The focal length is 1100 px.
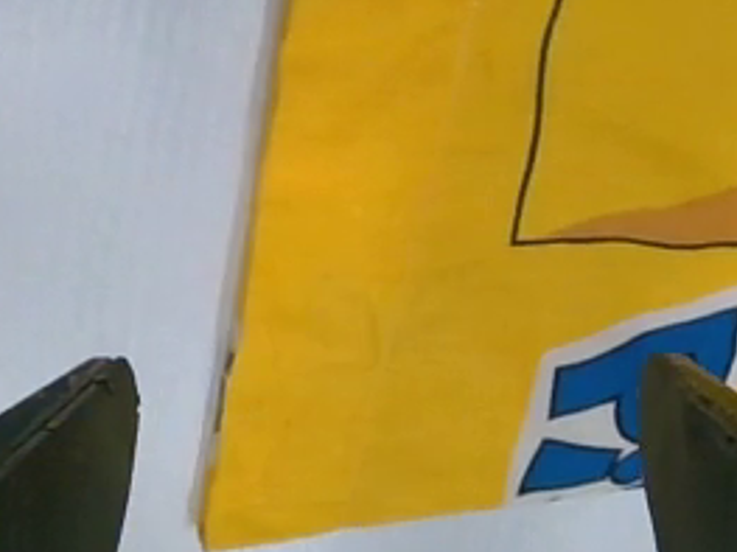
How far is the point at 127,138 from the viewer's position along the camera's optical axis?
0.23m

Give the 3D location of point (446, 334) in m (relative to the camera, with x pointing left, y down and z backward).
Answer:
(-0.021, 0.016, -0.296)

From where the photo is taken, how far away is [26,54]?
0.21 metres

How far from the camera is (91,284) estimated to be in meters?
0.25

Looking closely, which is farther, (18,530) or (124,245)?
(124,245)

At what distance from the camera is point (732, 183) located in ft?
0.98

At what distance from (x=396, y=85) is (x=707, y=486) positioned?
0.15 m

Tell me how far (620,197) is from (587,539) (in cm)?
15.0

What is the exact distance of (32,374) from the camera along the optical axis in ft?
0.85

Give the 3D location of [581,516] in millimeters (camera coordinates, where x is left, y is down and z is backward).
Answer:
(-73, 82, -375)

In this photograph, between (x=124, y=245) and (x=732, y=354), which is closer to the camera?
(x=124, y=245)

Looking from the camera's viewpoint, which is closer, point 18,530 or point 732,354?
point 18,530

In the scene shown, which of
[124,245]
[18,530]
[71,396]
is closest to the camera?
[18,530]

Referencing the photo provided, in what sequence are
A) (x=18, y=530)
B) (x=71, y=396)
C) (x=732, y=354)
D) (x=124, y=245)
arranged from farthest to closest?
(x=732, y=354) > (x=124, y=245) > (x=71, y=396) > (x=18, y=530)

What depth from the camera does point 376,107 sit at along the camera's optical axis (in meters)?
0.24

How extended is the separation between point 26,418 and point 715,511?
7.3 centimetres

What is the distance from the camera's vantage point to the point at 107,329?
0.849ft

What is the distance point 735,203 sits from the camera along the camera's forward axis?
0.30m

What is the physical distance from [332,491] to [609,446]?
95 mm

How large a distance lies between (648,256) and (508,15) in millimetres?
95

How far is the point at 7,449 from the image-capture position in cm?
10.6

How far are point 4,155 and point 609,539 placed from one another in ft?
0.85

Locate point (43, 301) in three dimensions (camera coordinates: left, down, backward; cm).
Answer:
(7.3, 0.6, -24.8)
